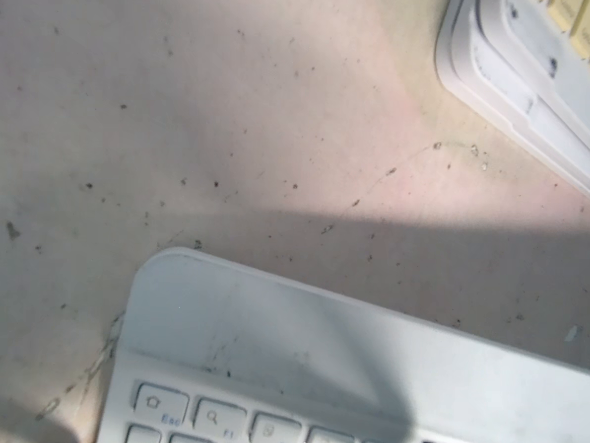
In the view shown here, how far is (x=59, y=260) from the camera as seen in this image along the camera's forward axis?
7.3 centimetres

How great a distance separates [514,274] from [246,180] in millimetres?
142

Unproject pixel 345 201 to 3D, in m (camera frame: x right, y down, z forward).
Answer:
(0.015, -0.005, 0.113)

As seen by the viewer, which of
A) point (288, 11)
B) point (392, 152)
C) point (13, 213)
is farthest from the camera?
point (392, 152)

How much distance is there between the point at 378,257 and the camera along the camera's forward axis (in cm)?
12.4

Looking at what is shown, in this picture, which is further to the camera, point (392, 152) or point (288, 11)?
point (392, 152)

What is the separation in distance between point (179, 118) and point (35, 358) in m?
0.067

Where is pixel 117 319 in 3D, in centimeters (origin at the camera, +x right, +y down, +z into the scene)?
(-4.7, 2.4, 8.1)

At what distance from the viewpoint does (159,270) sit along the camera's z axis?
8.3cm

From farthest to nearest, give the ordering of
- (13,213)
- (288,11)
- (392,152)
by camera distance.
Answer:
(392,152), (288,11), (13,213)

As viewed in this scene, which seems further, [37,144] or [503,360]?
[503,360]

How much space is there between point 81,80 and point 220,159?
3.6 centimetres

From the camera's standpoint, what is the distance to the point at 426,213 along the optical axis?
0.434 feet

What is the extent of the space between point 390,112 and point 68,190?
0.317ft

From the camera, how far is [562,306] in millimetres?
198

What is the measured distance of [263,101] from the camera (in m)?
0.094

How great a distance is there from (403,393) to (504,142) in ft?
0.332

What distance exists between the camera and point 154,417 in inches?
3.25

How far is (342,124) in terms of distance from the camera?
0.108 m

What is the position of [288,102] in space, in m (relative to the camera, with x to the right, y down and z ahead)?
(-0.003, -0.031, 0.098)

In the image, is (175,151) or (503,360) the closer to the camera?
(175,151)

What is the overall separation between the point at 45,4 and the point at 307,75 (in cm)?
6.3

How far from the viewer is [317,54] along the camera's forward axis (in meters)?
0.100
